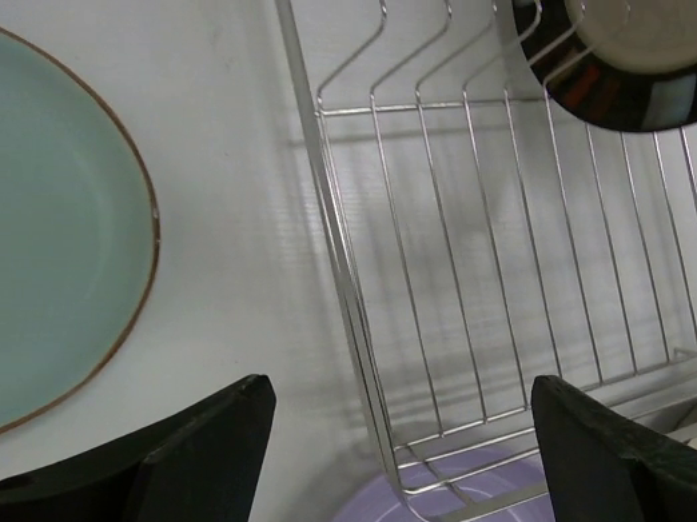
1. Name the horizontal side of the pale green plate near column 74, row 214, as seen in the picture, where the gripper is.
right
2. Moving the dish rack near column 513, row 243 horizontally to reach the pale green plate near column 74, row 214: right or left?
left
